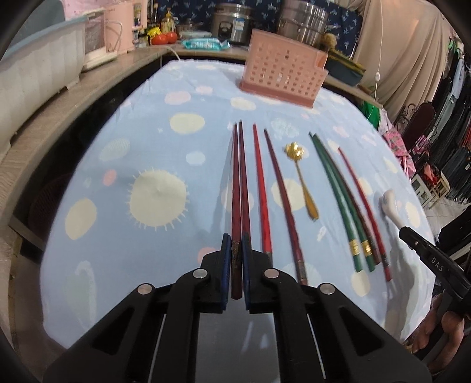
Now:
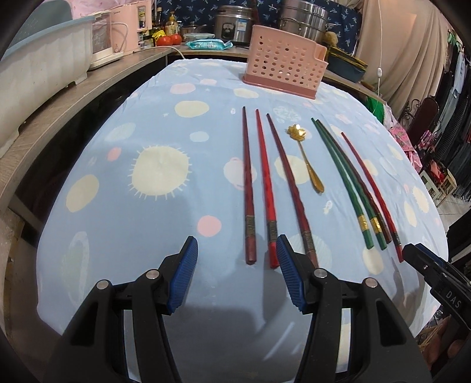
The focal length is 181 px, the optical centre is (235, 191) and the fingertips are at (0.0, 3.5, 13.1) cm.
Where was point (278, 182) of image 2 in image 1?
[275, 210]
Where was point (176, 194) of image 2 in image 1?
[175, 225]
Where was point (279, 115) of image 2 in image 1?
[276, 130]
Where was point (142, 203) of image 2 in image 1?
[142, 234]
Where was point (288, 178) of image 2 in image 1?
[284, 205]
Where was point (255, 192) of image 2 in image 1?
[252, 222]
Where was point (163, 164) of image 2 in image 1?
[161, 192]
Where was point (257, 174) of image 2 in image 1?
[254, 202]
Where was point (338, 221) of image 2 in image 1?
[330, 248]
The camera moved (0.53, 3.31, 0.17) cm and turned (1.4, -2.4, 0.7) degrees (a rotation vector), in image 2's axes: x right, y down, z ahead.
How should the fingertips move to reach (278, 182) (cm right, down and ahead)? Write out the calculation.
In image 1: (275, 210)
Lens distortion: small
Without the rotation = (275, 210) rotated by (-1.4, 2.4, -0.7) degrees = (283, 214)
Shift in y = 214 − 182 = 32 px
Pixels from centre = 214 − 191 = 23 px
Depth = (focal length × move down − pixels from centre × move ahead) / shift = (181 × 3.31 − 23 × 0.17) / 32 = (599.11 − 3.91) / 32 = 595.2 / 32 = 18.6 cm
Right of the camera = (x − centre x) × depth / focal length = (278 − 235) × 18.6 / 181 = 4.4 cm
Down from the camera = (y − centre y) × depth / focal length = (182 − 191) × 18.6 / 181 = -0.9 cm
From the fingertips = (right, down, depth) − fingertips = (4.4, -0.9, 18.6) − (0.0, 3.5, 13.1) = (4.4, -4.4, 5.5) cm
Would closing now pinch that exact spot? no
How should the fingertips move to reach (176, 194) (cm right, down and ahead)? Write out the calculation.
In image 1: (175, 225)
Lens distortion: small
Without the rotation = (175, 225) rotated by (-1.4, 2.4, -0.7) degrees = (183, 230)
Shift in y = 230 − 194 = 36 px
Pixels from centre = 230 − 191 = 39 px
Depth = (focal length × move down − pixels from centre × move ahead) / shift = (181 × 3.31 − 39 × 0.17) / 36 = (599.11 − 6.63) / 36 = 592.48 / 36 = 16.5 cm
Right of the camera ≈ -5.6 cm
Down from the camera ≈ 0.3 cm
From the fingertips = (right, down, depth) − fingertips = (-5.6, 0.3, 16.5) − (0.0, 3.5, 13.1) = (-5.6, -3.2, 3.4) cm
Would closing now pinch that exact spot? no
